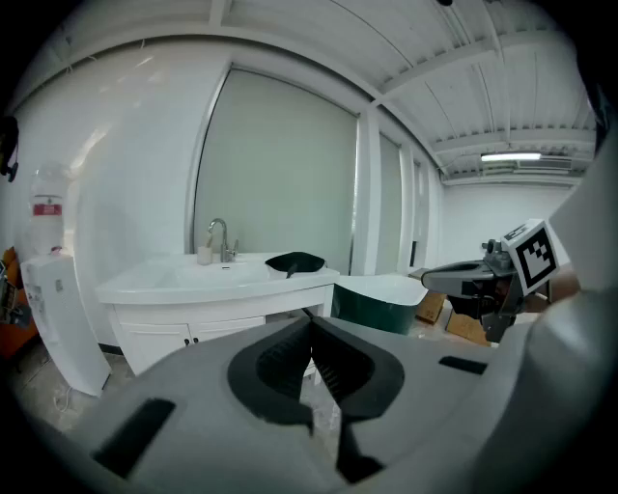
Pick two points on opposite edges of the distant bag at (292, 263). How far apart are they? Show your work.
True size ~ 28.7 cm
Edge pixels: (272, 268), (321, 258)
Apparent size = sqrt((321 - 272)**2 + (268 - 258)**2) = 50 px
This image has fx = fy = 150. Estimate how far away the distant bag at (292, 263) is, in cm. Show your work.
Distance from the camera = focal length * true size / apparent size = 150 * 28.7 / 50 = 86.1 cm
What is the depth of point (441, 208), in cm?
268.0
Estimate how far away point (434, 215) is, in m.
2.379
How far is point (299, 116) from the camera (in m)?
1.118
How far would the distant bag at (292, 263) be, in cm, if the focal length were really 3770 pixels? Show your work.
Distance from the camera = focal length * true size / apparent size = 3770 * 28.7 / 50 = 2164.0 cm
